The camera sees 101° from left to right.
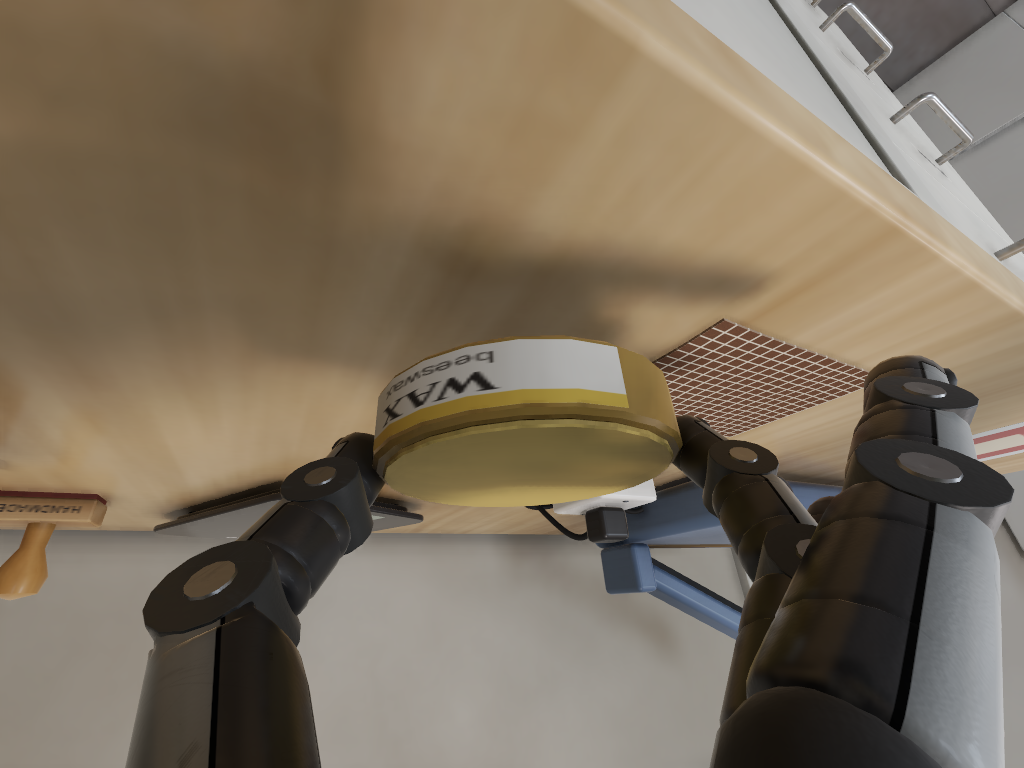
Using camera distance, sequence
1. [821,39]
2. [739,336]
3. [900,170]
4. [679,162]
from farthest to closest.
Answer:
[821,39]
[900,170]
[739,336]
[679,162]

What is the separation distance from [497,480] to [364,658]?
56.1cm

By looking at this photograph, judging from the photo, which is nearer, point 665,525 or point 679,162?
point 679,162

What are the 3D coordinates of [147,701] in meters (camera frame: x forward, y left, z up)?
(0.062, 0.054, -0.047)

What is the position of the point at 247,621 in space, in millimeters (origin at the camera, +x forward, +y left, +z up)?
(72, 45, -41)

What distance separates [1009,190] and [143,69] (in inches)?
49.67

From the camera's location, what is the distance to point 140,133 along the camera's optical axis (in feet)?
0.31

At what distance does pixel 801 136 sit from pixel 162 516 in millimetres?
578

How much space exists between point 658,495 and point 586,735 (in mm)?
454

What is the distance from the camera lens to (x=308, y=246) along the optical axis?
127 millimetres

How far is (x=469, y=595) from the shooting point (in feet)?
2.10

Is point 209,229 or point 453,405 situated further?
point 209,229

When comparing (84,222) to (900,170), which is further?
(900,170)

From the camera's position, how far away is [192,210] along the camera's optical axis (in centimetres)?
11.4

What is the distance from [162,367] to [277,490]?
198mm

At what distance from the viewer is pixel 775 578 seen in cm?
7.6

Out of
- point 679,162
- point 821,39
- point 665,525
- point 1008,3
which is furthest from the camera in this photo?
point 1008,3

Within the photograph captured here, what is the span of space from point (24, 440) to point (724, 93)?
37.2 centimetres

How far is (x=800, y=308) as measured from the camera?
173 millimetres

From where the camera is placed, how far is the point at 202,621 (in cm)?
7.2

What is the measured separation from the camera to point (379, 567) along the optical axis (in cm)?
59.9

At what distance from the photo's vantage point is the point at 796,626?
0.146ft

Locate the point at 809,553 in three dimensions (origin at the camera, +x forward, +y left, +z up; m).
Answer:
(0.056, -0.040, -0.023)
